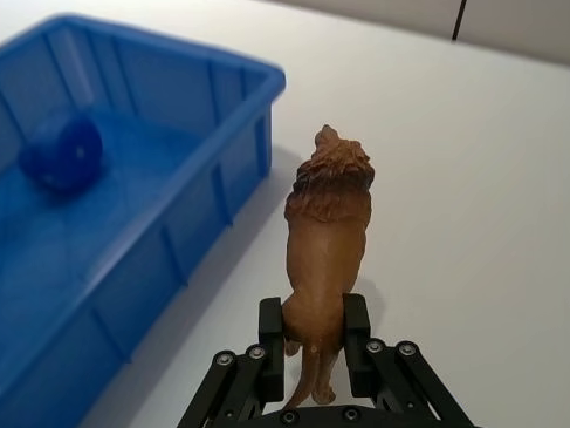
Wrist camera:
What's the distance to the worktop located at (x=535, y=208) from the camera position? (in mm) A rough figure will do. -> About 291 millimeters.
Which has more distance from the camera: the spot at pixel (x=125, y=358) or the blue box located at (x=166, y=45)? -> The more distant is the blue box located at (x=166, y=45).
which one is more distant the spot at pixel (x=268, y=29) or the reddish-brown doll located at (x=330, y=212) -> The spot at pixel (x=268, y=29) is more distant.
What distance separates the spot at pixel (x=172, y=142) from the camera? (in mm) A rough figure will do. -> I'd say 330 millimeters.
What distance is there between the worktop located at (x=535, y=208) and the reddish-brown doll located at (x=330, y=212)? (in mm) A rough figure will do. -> My estimate is 188 millimeters.
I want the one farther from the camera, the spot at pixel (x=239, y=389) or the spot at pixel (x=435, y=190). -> The farther one is the spot at pixel (x=435, y=190).
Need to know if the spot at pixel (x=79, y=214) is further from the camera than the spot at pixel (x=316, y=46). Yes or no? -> no
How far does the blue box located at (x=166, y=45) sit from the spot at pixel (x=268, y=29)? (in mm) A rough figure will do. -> 186 millimeters or so.
